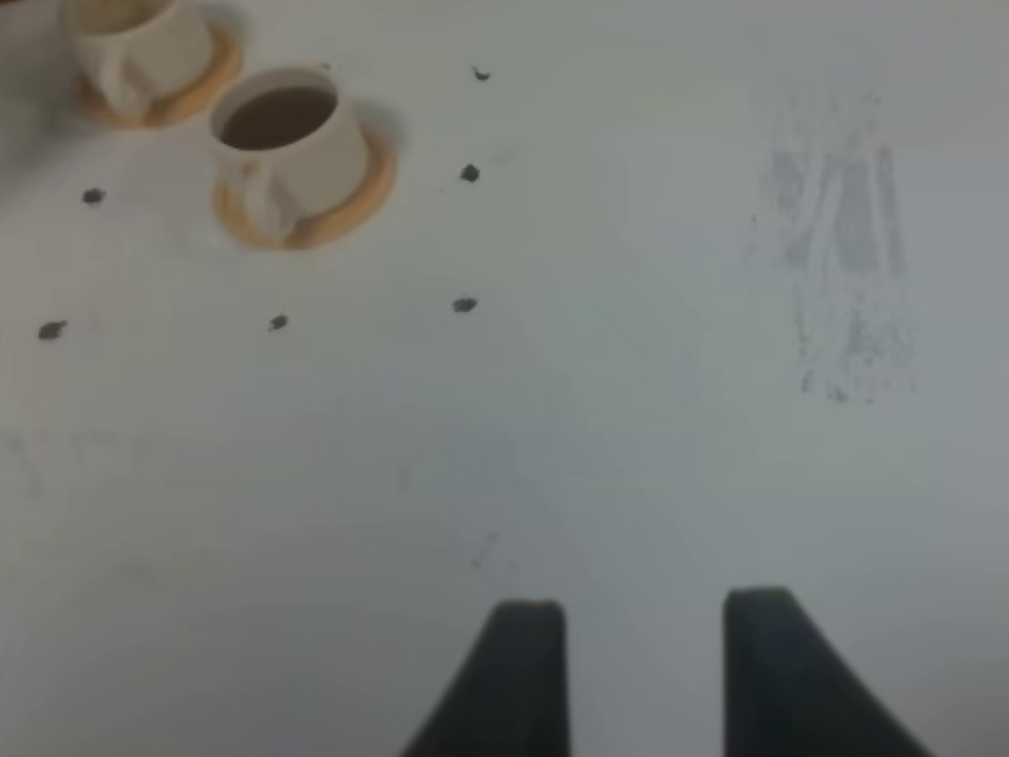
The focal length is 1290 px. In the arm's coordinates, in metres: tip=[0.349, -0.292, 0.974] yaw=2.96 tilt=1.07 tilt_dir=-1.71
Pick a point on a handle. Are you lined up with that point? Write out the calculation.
Handle: at (272, 218)
Where the gripper would land, going straight down: below the image
Error right in the image ≈ -0.141 m
Error up in the image ≈ 0.296 m
Image right, in the arm's axes = (cos(yaw), sin(yaw)) = (cos(2.96), sin(2.96)) = (-0.984, 0.181)
Image up, in the arm's axes = (-sin(yaw), cos(yaw)) = (-0.181, -0.984)
Move = error right · image right + error up · image up = -0.141 · (-0.984, 0.181) + 0.296 · (-0.181, -0.984) = (0.085, -0.317) m
New position = tip + move = (0.349, -0.292) + (0.085, -0.317) = (0.434, -0.609) m
Length of the move = √(0.085² + (-0.317)²) = 0.328 m
Lined up (within 0.02 m)? 0.328 ≥ 0.02, so no
